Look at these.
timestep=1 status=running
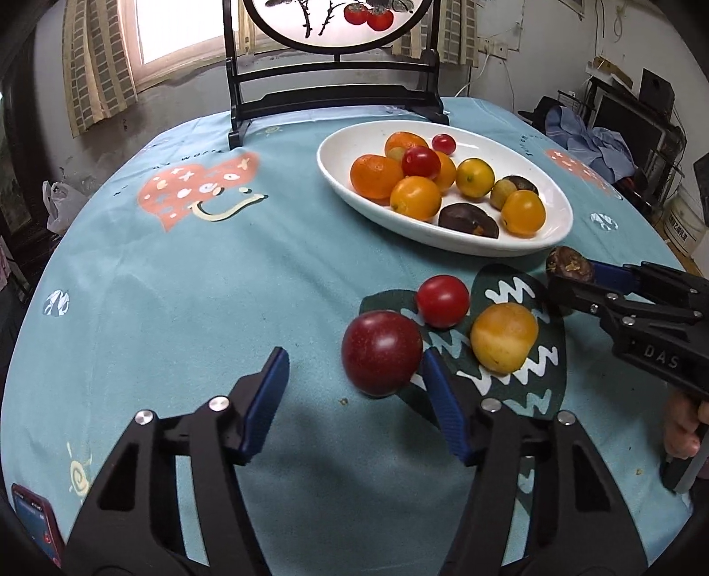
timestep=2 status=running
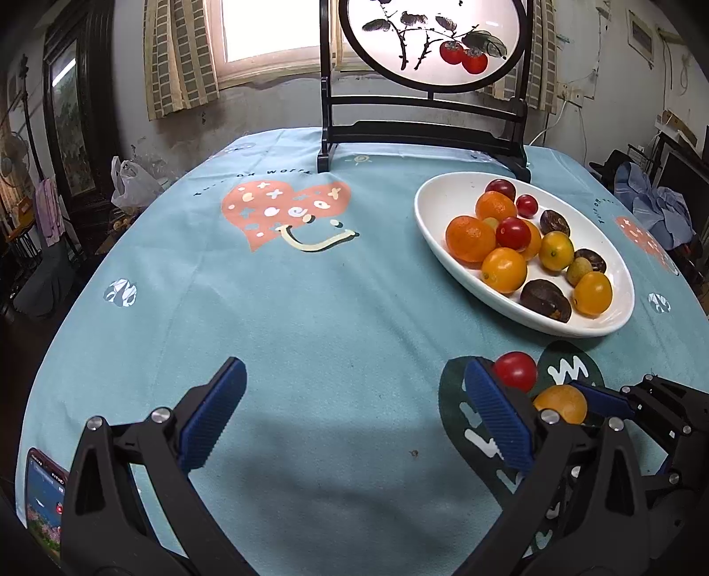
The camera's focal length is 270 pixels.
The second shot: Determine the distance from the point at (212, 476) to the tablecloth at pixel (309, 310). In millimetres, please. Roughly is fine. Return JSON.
{"result_mm": 133}
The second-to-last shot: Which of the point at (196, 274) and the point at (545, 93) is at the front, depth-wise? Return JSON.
{"result": "point at (196, 274)"}
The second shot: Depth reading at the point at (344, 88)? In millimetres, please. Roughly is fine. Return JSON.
{"result_mm": 840}
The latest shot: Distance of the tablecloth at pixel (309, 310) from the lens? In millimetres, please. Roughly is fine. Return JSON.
{"result_mm": 194}
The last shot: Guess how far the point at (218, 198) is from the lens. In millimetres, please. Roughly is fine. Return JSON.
{"result_mm": 298}
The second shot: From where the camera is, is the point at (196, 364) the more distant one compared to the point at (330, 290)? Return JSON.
{"result": false}
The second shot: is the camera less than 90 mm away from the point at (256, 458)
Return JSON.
{"result": false}
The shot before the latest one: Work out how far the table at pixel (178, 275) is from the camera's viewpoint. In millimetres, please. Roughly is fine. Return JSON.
{"result_mm": 171}
